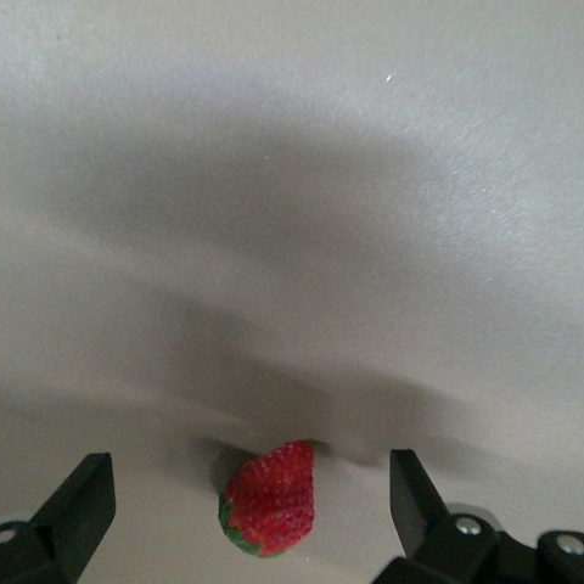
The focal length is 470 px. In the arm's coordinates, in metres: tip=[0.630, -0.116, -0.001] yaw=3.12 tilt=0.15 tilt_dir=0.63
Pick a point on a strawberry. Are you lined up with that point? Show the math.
Strawberry: pixel (265, 501)
Going straight down, the gripper lands at: (253, 465)
Error right in the picture ≈ 0.007 m
Error up in the picture ≈ -0.002 m
Picture right, in the arm's axes = (cos(yaw), sin(yaw)) = (cos(3.12), sin(3.12)) = (-1.000, 0.022)
Picture up, in the arm's axes = (-sin(yaw), cos(yaw)) = (-0.022, -1.000)
Move = error right × picture right + error up × picture up = 0.007 × (-1.000, 0.022) + (-0.002) × (-0.022, -1.000) = (-0.007, 0.002) m
Target = tip + move = (0.630, -0.116) + (-0.007, 0.002) = (0.623, -0.114) m
Length of the move = √((-0.007)² + 0.002²) = 0.007 m
Lined up (within 0.02 m)? 0.007 < 0.02, so yes
